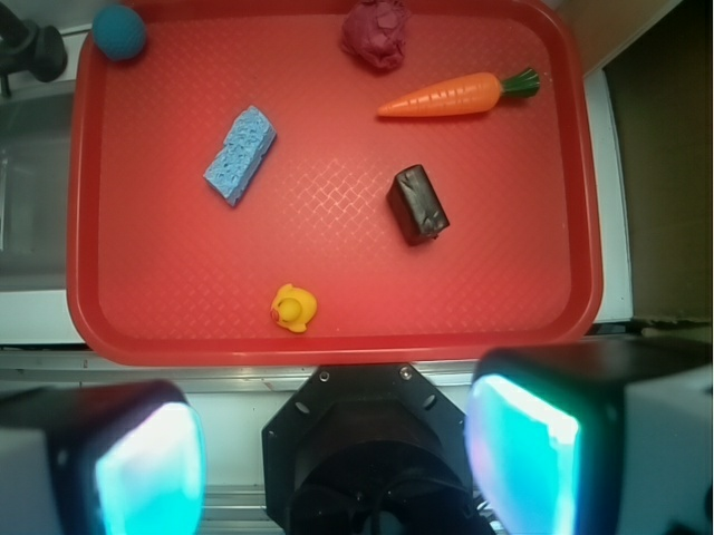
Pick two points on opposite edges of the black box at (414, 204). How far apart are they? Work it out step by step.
Real size ≈ 4.9 cm
Edge pixels: (399, 172), (430, 238)
Apparent size = √((430 - 399)² + (238 - 172)²) = 73 px
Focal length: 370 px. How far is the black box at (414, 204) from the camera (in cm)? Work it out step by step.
Distance from the camera = focal length × real size / apparent size = 370 × 4.9 / 73 = 24.8 cm
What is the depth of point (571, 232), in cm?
28.3
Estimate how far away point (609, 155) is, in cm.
29.2
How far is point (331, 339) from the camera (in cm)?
27.3
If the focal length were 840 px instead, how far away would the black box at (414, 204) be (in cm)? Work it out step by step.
Distance from the camera = focal length × real size / apparent size = 840 × 4.9 / 73 = 56.4 cm
